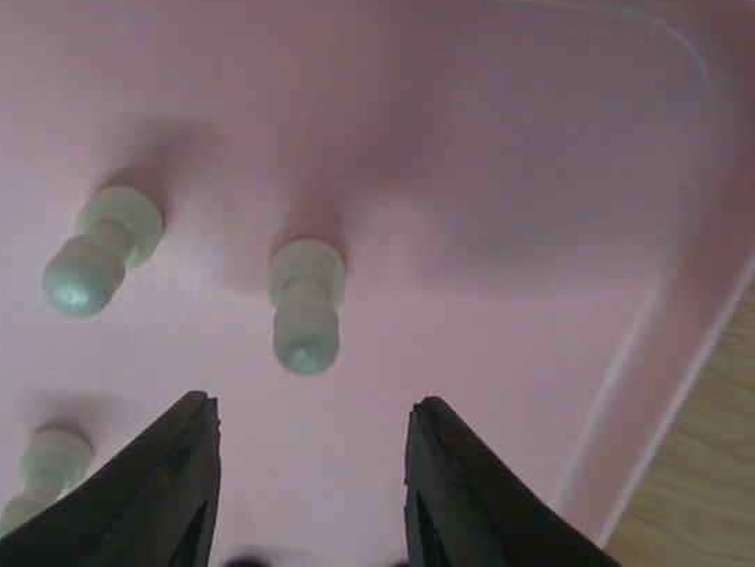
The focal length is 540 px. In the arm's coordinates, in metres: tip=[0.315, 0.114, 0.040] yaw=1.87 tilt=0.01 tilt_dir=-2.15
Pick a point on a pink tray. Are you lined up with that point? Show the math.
Pink tray: pixel (500, 110)
Where the gripper would land: (320, 335)
Error right in the image ~ 0.032 m
Error up in the image ~ 0.050 m
Image right, in the arm's axes = (cos(yaw), sin(yaw)) = (cos(1.87), sin(1.87)) = (-0.295, 0.956)
Image up, in the arm's axes = (-sin(yaw), cos(yaw)) = (-0.956, -0.295)
Move = error right * image right + error up * image up = 0.032 * (-0.295, 0.956) + 0.050 * (-0.956, -0.295) = (-0.057, 0.016) m
Goal = tip + move = (0.315, 0.114) + (-0.057, 0.016) = (0.258, 0.130) m
Distance to move = sqrt((-0.057)**2 + 0.016**2) = 0.059 m
Lined up (within 0.02 m)? 0.059 >= 0.02, so no
